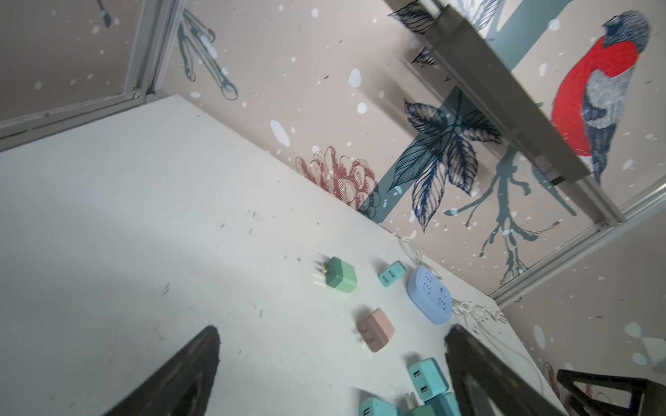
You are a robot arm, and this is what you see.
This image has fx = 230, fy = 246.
Would you agree or disagree that, from the camera's view, the blue square socket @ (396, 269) is not on the gripper's right? -> disagree
Coming at the blue square socket from the side nearest the gripper: is that from the right or left in the image? -> left
